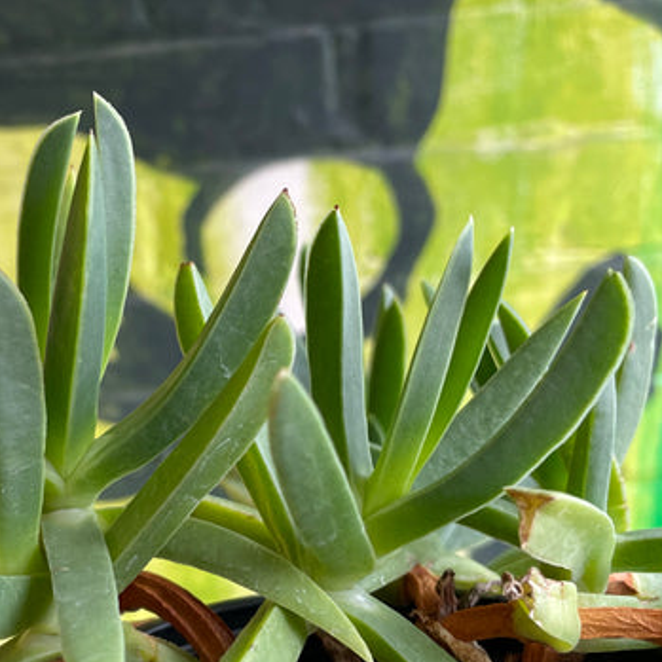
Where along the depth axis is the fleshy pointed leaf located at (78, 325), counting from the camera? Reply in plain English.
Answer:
Measured from the camera, the fleshy pointed leaf located at (78, 325) is 23.3 cm away.
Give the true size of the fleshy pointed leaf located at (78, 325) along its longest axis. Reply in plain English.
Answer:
Measured along its longest side, the fleshy pointed leaf located at (78, 325) is about 5.1 cm.
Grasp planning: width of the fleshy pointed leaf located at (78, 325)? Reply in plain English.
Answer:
The width of the fleshy pointed leaf located at (78, 325) is 0.8 cm.
